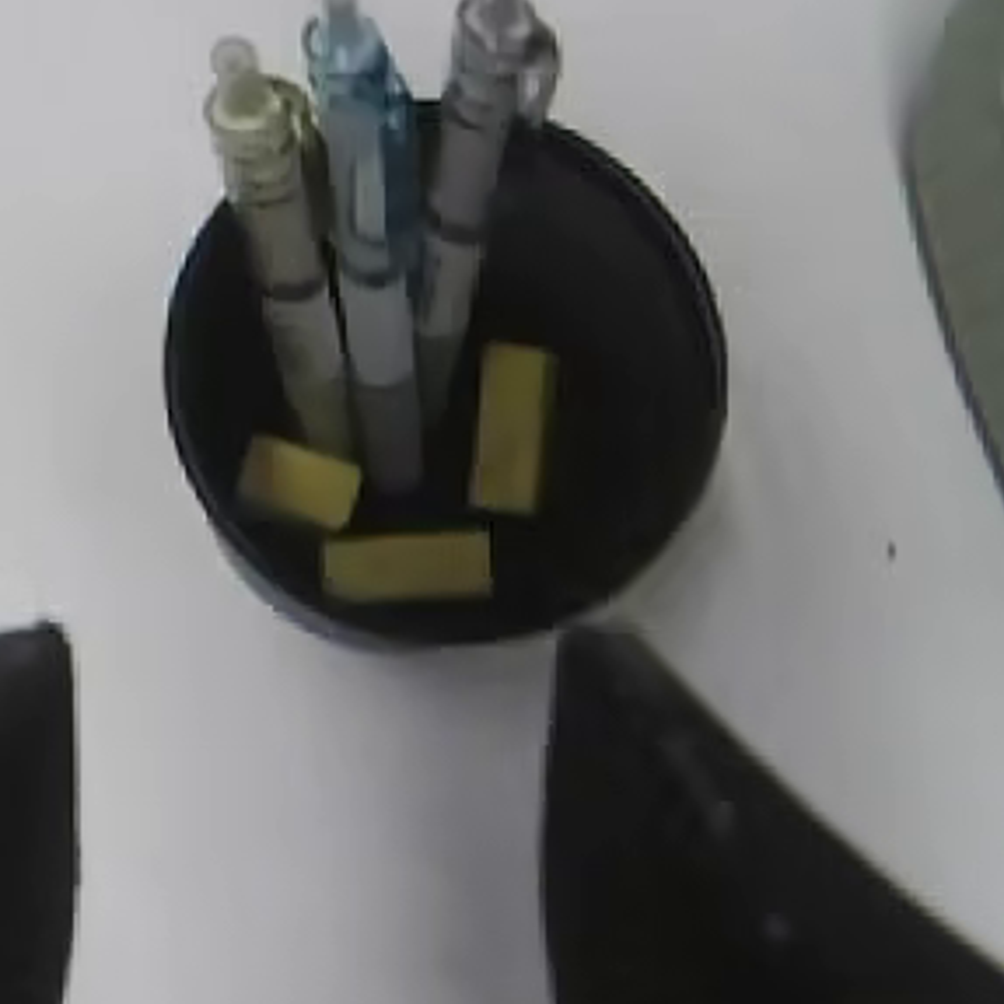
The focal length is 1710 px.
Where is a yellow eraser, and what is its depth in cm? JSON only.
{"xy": [379, 564], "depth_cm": 31.5}
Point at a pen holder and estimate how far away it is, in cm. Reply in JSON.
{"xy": [596, 281], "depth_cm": 28.2}
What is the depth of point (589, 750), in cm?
10.5
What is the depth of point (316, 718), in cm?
33.8
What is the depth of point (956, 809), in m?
0.33
